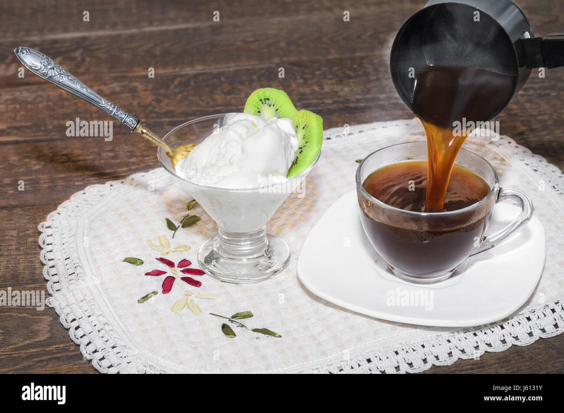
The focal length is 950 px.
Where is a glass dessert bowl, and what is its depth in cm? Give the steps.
Location: (234, 215)
Edges: (187, 122), (267, 277)
Size in the image = sqrt((267 - 187)^2 + (277 - 122)^2) = 174 px
Actual size: about 11.1 cm
Depth = focal length * actual size / size in the image = 950 * 11.1 / 174 = 60.6 cm
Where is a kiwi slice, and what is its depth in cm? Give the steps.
Location: (306, 140)
Edges: (299, 174), (311, 111)
Size in the image = sqrt((311 - 299)^2 + (174 - 111)^2) = 64 px
Actual size: about 4.0 cm
Depth = focal length * actual size / size in the image = 950 * 4.0 / 64 = 59.4 cm
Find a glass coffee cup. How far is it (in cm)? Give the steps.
Location: (437, 230)
Edges: (361, 215), (530, 216)
Size in the image = sqrt((530 - 361)^2 + (216 - 215)^2) = 169 px
Actual size: about 10.0 cm
Depth = focal length * actual size / size in the image = 950 * 10.0 / 169 = 56.2 cm
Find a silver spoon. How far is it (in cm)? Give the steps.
Location: (90, 96)
Edges: (15, 49), (186, 156)
Size in the image = sqrt((186 - 15)^2 + (156 - 49)^2) = 202 px
Actual size: about 13.1 cm
Depth = focal length * actual size / size in the image = 950 * 13.1 / 202 = 61.6 cm
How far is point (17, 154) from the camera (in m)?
0.72
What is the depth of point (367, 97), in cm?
78.8
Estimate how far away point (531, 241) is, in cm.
58.8
